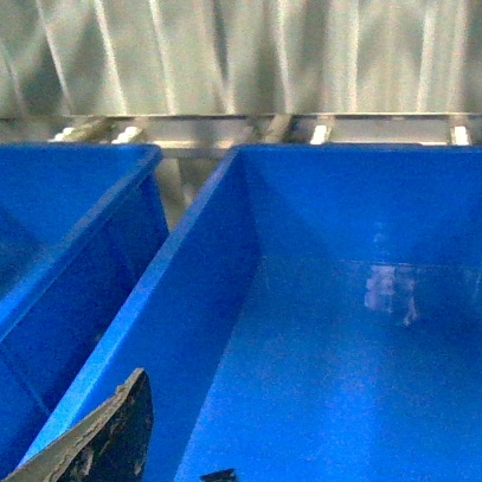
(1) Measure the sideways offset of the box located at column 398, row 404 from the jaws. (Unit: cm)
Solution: 9.1 cm right, more or less.
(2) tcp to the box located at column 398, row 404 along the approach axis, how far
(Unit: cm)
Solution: Something like 29.4 cm.
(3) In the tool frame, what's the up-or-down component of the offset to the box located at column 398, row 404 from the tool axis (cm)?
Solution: It's 28.4 cm down.
